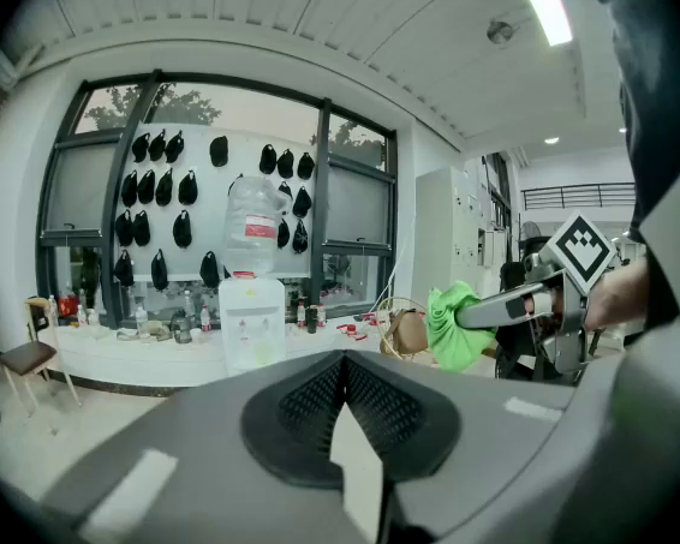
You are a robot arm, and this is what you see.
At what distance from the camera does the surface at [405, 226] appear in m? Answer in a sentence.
The estimated depth of the surface at [405, 226] from the camera is 1.79 m.
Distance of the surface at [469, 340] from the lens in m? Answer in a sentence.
Relative to the camera, the surface at [469, 340] sits at a depth of 0.17 m.
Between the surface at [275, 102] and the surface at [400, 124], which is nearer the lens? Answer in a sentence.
For the surface at [400, 124] versus the surface at [275, 102], closer to the camera is the surface at [275, 102].
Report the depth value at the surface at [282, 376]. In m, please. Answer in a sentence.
By my estimate, the surface at [282, 376] is 0.08 m from the camera.
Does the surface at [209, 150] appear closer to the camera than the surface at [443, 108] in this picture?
Yep.
